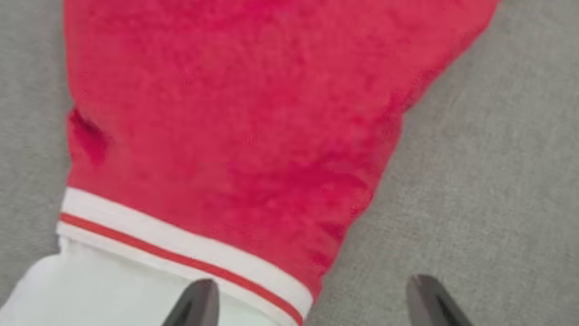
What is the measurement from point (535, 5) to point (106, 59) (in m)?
0.231

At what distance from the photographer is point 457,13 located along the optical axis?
0.226 meters

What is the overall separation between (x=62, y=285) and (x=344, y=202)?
118 mm

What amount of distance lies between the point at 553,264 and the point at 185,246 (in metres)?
0.168

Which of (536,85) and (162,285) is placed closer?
(162,285)

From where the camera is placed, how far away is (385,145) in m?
0.213

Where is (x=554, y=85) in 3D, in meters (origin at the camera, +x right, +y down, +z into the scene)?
(0.142, -0.042, 0.253)

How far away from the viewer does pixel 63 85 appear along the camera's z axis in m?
0.246

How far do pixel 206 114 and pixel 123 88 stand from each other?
0.125ft

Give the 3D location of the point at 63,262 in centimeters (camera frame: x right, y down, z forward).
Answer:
(-9.1, 4.0, 19.3)

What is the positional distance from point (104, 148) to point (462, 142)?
6.55 inches

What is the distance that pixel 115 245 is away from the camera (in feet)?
0.616

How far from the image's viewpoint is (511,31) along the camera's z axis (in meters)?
0.264

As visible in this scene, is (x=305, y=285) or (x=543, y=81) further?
(x=543, y=81)

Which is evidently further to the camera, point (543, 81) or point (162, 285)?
point (543, 81)

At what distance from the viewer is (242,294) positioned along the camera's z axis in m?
0.177

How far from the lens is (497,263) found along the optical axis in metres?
0.211

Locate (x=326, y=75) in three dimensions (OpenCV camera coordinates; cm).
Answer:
(1.6, -3.7, 20.7)

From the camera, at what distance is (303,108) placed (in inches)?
8.03

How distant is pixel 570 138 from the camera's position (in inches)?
9.46

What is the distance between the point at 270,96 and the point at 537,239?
0.464ft
